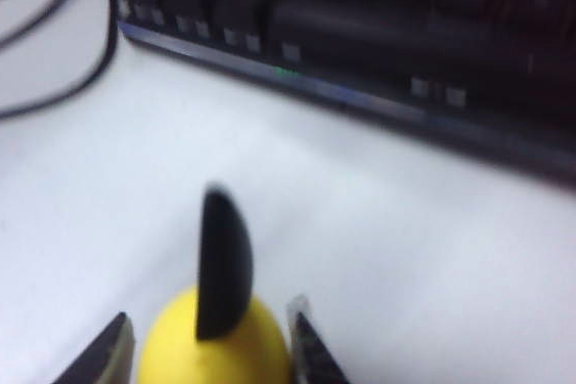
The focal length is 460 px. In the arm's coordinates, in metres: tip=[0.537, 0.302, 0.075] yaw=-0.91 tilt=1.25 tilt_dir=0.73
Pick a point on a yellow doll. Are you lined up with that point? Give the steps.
Yellow doll: at (219, 343)
Where the gripper would land, going straight down: (211, 318)
Offset right in the image ≈ 0.005 m
Offset up in the image ≈ -0.009 m
Image right, in the arm's axes = (cos(yaw), sin(yaw)) = (cos(-0.91), sin(-0.91)) = (0.614, -0.790)
Image up, in the arm's axes = (-sin(yaw), cos(yaw)) = (0.790, 0.614)
Move = offset right × image right + offset up × image up = 0.005 × (0.614, -0.790) + (-0.009) × (0.790, 0.614) = (-0.004, -0.009) m
Goal = tip + move = (0.537, 0.302) + (-0.004, -0.009) = (0.533, 0.293) m
Distance to move = √((-0.004)² + (-0.009)²) = 0.010 m
Lined up (within 0.02 m)? 0.010 < 0.02, so yes
